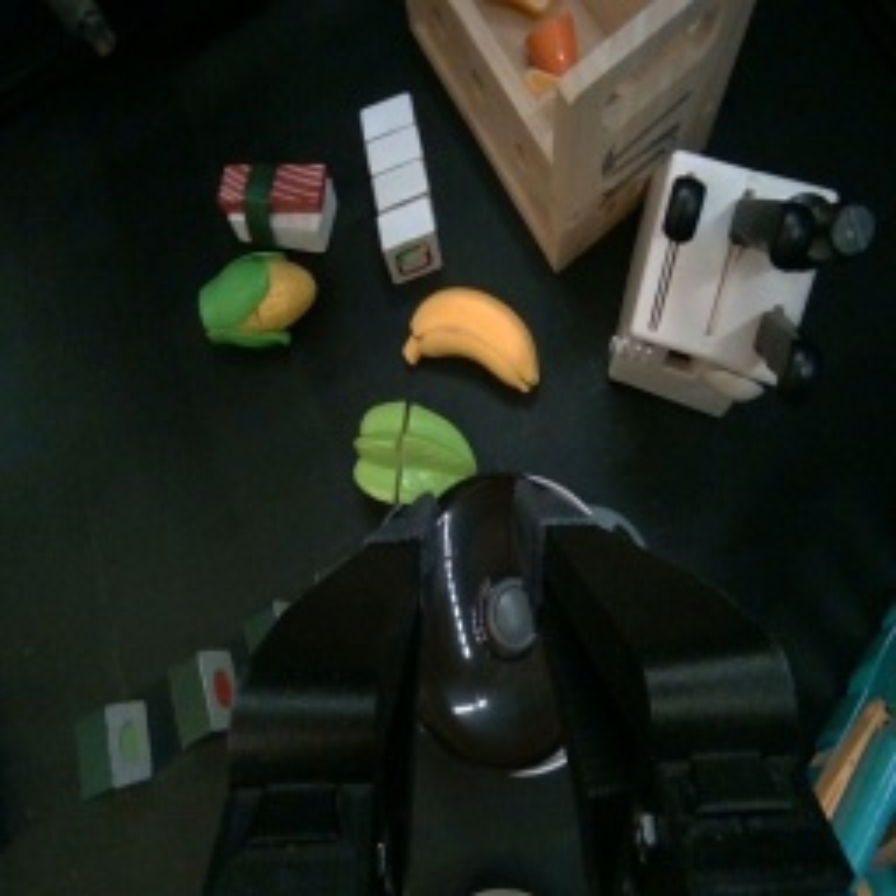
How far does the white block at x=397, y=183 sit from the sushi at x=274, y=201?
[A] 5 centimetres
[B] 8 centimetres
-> [B] 8 centimetres
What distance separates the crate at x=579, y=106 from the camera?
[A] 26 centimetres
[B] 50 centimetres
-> [A] 26 centimetres
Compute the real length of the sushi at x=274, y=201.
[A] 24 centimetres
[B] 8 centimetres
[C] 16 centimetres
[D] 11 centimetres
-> [B] 8 centimetres
